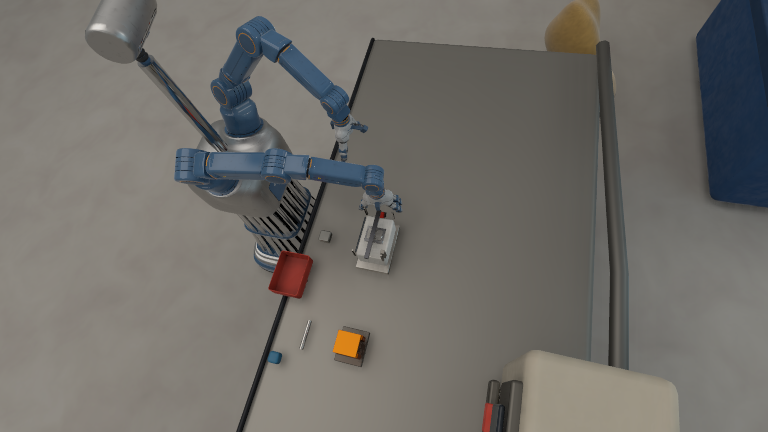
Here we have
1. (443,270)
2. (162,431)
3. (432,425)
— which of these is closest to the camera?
(432,425)

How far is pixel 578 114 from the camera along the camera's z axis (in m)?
1.68

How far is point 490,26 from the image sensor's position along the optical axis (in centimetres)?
312.1

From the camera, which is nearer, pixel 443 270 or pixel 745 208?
pixel 443 270

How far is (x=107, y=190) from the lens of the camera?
293.1cm

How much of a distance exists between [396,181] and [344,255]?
38.1cm

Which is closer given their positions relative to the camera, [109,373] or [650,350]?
[650,350]

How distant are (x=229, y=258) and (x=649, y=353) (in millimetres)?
2462

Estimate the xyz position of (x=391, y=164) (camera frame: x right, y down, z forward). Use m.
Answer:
(0.032, -0.222, 1.701)

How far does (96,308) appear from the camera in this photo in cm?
253.8

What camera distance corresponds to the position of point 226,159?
1.28 metres

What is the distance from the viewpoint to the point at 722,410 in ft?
6.18

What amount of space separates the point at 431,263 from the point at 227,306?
152.3cm

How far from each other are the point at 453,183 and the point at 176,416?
1.99 meters

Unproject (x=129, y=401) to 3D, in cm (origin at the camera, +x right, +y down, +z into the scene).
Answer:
(-145.9, 106.4, 226.4)

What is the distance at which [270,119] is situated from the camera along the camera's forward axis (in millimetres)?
3014

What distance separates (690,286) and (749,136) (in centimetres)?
82.7

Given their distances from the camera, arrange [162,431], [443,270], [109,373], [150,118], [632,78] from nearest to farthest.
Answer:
[443,270]
[162,431]
[109,373]
[632,78]
[150,118]

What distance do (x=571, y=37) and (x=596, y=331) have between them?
1.76 meters

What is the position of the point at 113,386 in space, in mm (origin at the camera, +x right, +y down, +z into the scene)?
(-1584, 998, 2313)

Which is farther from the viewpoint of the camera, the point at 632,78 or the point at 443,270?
the point at 632,78

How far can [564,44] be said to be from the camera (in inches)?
99.01

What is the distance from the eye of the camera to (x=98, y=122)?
324.1 centimetres
